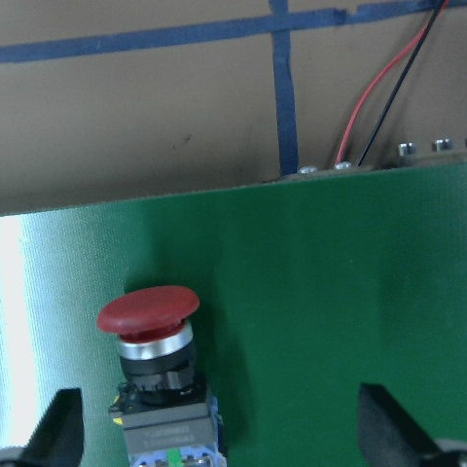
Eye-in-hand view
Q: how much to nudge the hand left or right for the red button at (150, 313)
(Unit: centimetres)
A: Close to 2.4 centimetres to the left.
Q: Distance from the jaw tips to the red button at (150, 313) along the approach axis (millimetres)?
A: 13 millimetres along the approach axis.
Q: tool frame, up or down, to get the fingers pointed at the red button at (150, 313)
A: Shift up.
